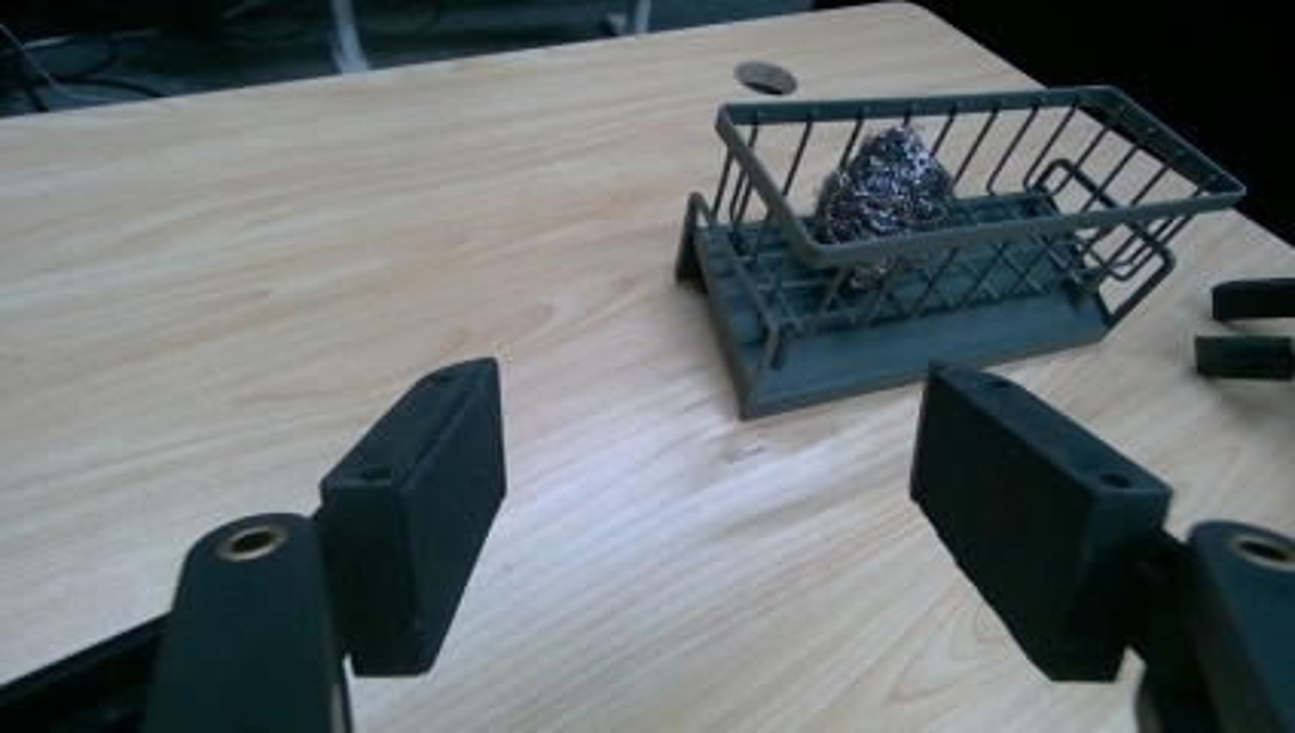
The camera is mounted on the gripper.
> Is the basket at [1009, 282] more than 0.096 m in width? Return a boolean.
true
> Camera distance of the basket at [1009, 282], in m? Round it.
It's roughly 0.35 m from the lens.
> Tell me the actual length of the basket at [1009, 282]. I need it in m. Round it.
0.26 m end to end.
